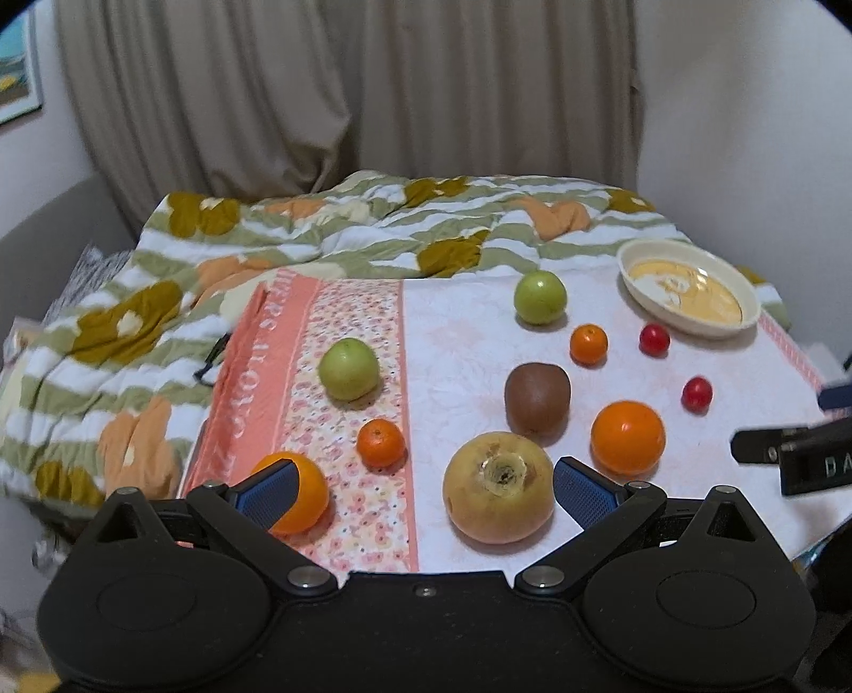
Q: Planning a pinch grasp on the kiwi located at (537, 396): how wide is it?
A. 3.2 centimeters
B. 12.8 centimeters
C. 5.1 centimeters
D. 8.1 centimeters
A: C. 5.1 centimeters
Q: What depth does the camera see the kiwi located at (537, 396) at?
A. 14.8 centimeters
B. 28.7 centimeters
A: B. 28.7 centimeters
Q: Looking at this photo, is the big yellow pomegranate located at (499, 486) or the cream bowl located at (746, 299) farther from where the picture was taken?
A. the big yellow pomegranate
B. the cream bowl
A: B. the cream bowl
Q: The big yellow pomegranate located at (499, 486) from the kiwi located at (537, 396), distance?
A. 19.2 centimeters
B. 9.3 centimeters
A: B. 9.3 centimeters
